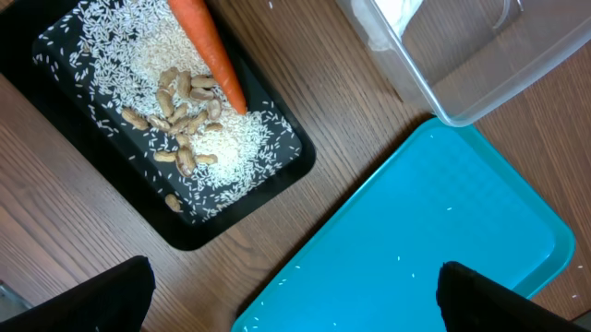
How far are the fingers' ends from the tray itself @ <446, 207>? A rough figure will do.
14 in
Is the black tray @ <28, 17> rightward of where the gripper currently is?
No
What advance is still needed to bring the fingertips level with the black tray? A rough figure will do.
9 in
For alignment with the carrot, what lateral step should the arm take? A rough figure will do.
Left 3 in
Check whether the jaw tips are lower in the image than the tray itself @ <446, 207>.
Yes
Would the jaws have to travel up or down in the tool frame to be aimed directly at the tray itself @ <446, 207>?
Down
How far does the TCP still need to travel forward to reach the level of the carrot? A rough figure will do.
9 in
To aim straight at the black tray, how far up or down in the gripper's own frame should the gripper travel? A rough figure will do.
Up 3 in
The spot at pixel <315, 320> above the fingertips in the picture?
No
